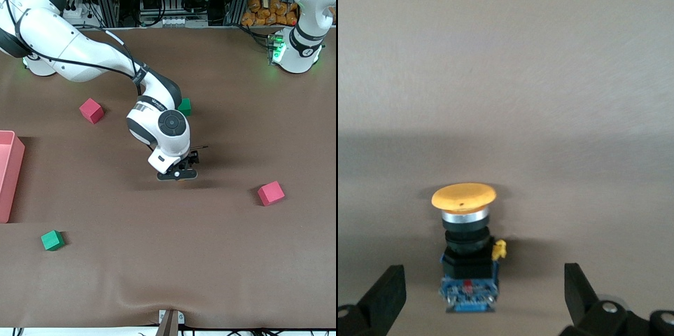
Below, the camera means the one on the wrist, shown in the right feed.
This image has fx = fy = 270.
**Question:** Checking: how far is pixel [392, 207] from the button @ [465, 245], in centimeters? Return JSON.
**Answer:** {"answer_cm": 6.3}

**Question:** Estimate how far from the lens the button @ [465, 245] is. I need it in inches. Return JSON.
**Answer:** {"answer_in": 6.4}

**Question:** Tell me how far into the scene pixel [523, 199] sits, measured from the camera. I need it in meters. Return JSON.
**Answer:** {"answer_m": 0.185}

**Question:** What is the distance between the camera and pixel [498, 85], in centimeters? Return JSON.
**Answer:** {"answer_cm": 17.3}

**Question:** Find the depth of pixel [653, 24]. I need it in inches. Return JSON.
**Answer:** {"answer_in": 6.5}

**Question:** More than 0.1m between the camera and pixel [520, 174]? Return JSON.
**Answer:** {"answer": true}

